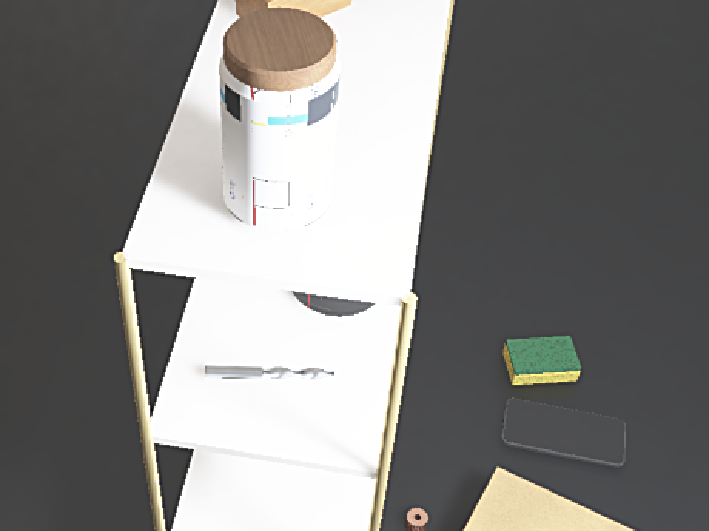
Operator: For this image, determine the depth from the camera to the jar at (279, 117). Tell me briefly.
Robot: About 0.66 m from the camera.
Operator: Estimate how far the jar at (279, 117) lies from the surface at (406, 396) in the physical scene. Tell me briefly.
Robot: Around 0.83 m, point to point.
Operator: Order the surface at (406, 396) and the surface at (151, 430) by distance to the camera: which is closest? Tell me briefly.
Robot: The surface at (151, 430), by the look of it.
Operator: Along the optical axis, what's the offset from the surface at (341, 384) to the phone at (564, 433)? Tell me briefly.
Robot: Approximately 0.49 m.
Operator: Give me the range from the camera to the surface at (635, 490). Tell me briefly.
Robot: The depth is 1.36 m.
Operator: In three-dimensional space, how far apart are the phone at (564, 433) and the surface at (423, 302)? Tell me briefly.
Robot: About 0.27 m, straight-line.
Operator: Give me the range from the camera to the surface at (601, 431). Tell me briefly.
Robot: Roughly 1.41 m.
